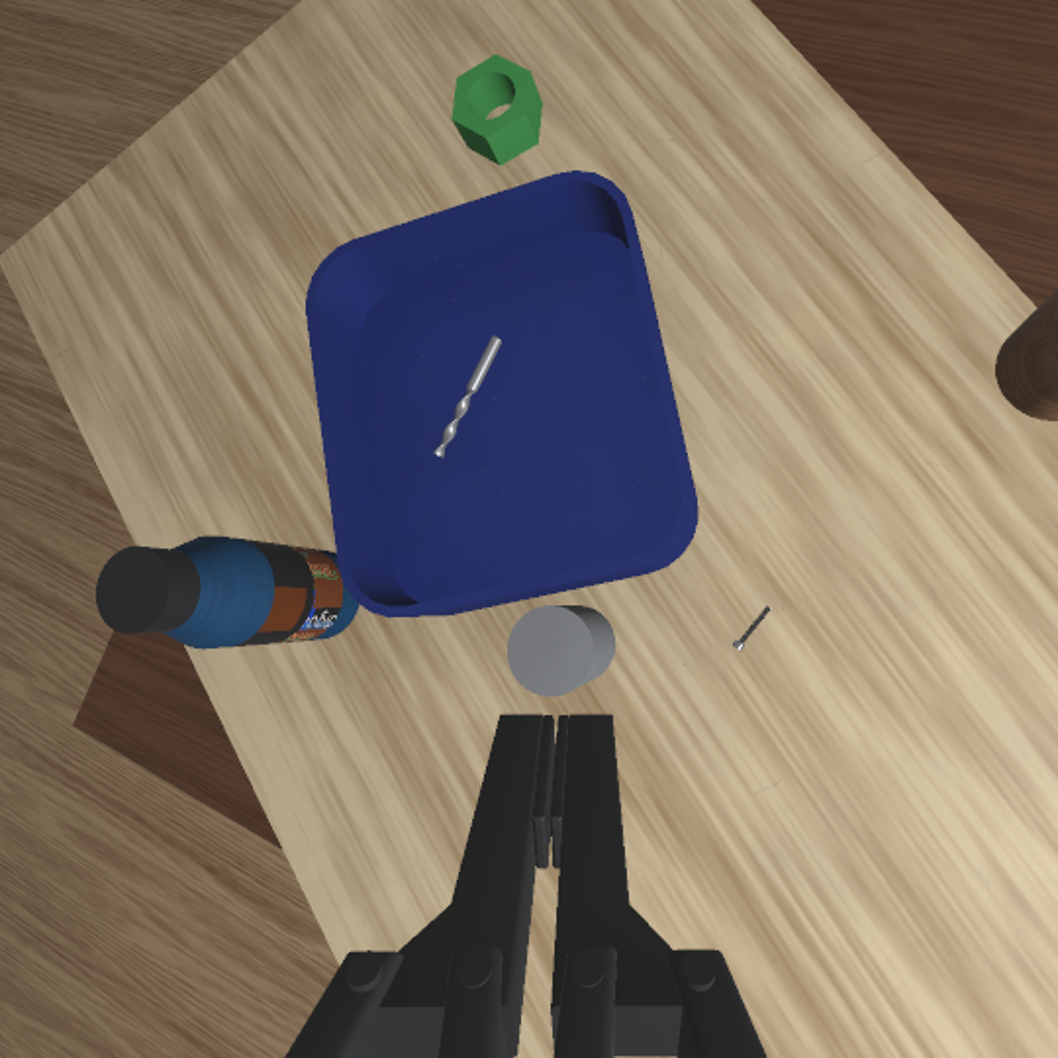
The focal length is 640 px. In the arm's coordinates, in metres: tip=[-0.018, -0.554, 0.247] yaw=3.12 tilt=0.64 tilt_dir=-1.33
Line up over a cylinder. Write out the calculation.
Cylinder: pixel (559, 649)
Spot straight below the gripper: (647, 669)
Offset right in the image ~ -0.028 m
Offset up in the image ~ 0.011 m
Image right, in the arm's axes = (cos(yaw), sin(yaw)) = (cos(3.12), sin(3.12)) = (-1.000, 0.022)
Image up, in the arm's axes = (-sin(yaw), cos(yaw)) = (-0.022, -1.000)
Move = offset right * image right + offset up * image up = -0.028 * (-1.000, 0.022) + 0.011 * (-0.022, -1.000) = (0.028, -0.012) m
Target = tip + move = (-0.018, -0.554) + (0.028, -0.012) = (0.010, -0.566) m
Distance to move = sqrt(0.028**2 + (-0.012)**2) = 0.030 m
Lined up already (within 0.02 m)? 0.030 >= 0.02, so no
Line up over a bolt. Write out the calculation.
Bolt: pixel (751, 629)
Spot straight below the gripper: (647, 669)
Offset right in the image ~ 0.046 m
Offset up in the image ~ 0.017 m
Image right, in the arm's axes = (cos(yaw), sin(yaw)) = (cos(3.12), sin(3.12)) = (-1.000, 0.022)
Image up, in the arm's axes = (-sin(yaw), cos(yaw)) = (-0.022, -1.000)
Move = offset right * image right + offset up * image up = 0.046 * (-1.000, 0.022) + 0.017 * (-0.022, -1.000) = (-0.046, -0.016) m
Target = tip + move = (-0.018, -0.554) + (-0.046, -0.016) = (-0.064, -0.570) m
Distance to move = sqrt((-0.046)**2 + (-0.016)**2) = 0.049 m
Lined up already (within 0.02 m)? 0.049 >= 0.02, so no
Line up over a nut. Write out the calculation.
Nut: pixel (492, 95)
Spot straight below the gripper: (647, 669)
Offset right in the image ~ -0.075 m
Offset up in the image ~ 0.286 m
Image right, in the arm's axes = (cos(yaw), sin(yaw)) = (cos(3.12), sin(3.12)) = (-1.000, 0.022)
Image up, in the arm's axes = (-sin(yaw), cos(yaw)) = (-0.022, -1.000)
Move = offset right * image right + offset up * image up = -0.075 * (-1.000, 0.022) + 0.286 * (-0.022, -1.000) = (0.069, -0.288) m
Target = tip + move = (-0.018, -0.554) + (0.069, -0.288) = (0.051, -0.842) m
Distance to move = sqrt(0.069**2 + (-0.288)**2) = 0.296 m
Lined up already (within 0.02 m)? 0.296 >= 0.02, so no
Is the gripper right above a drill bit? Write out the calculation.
Drill bit: pixel (471, 390)
Spot straight below the gripper: (647, 669)
Offset right in the image ~ -0.083 m
Offset up in the image ~ 0.131 m
Image right, in the arm's axes = (cos(yaw), sin(yaw)) = (cos(3.12), sin(3.12)) = (-1.000, 0.022)
Image up, in the arm's axes = (-sin(yaw), cos(yaw)) = (-0.022, -1.000)
Move = offset right * image right + offset up * image up = -0.083 * (-1.000, 0.022) + 0.131 * (-0.022, -1.000) = (0.080, -0.133) m
Target = tip + move = (-0.018, -0.554) + (0.080, -0.133) = (0.062, -0.687) m
Distance to move = sqrt(0.080**2 + (-0.133)**2) = 0.155 m
Lined up (within 0.02 m)? 0.155 >= 0.02, so no
